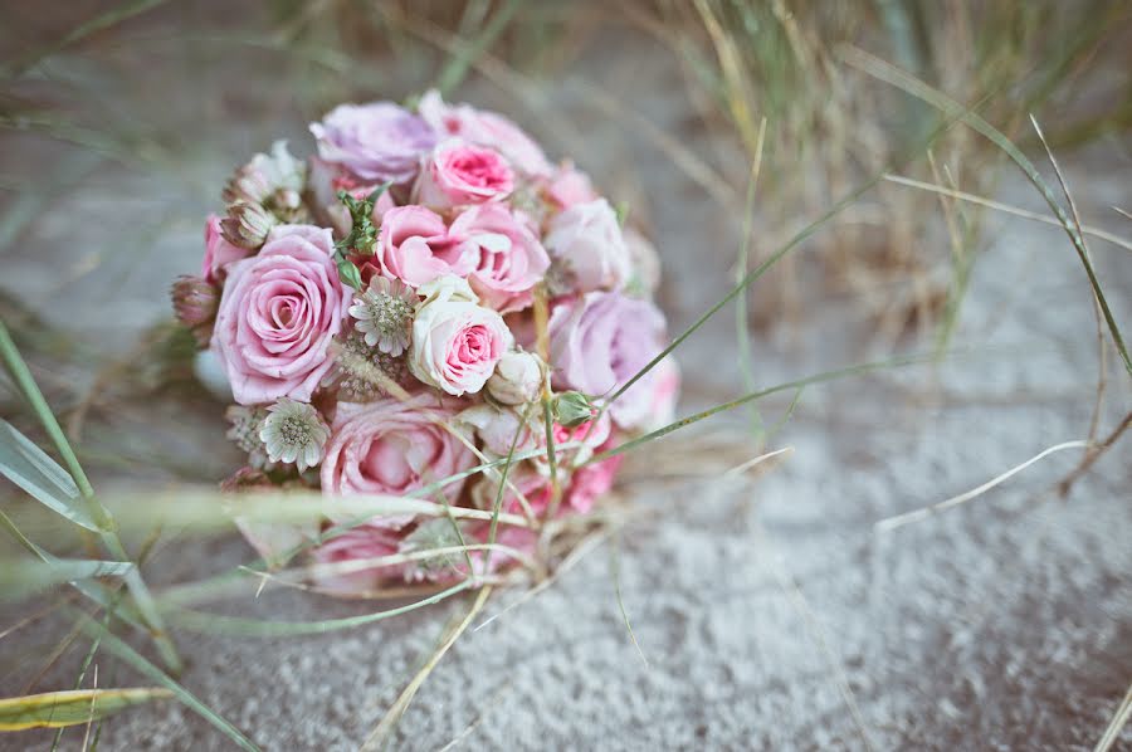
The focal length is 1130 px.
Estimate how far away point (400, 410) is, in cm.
46.5
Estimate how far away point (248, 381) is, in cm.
46.0
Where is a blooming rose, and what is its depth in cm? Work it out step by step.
Pixel: (281, 317)
Endpoints: (254, 404), (307, 225)
Apparent size = sqrt((307 - 254)^2 + (404 - 225)^2) = 187 px
Actual size: about 7.5 cm
Distance from the camera = focal length * actual size / apparent size = 1130 * 7.5 / 187 = 45.3 cm
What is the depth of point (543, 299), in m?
0.507
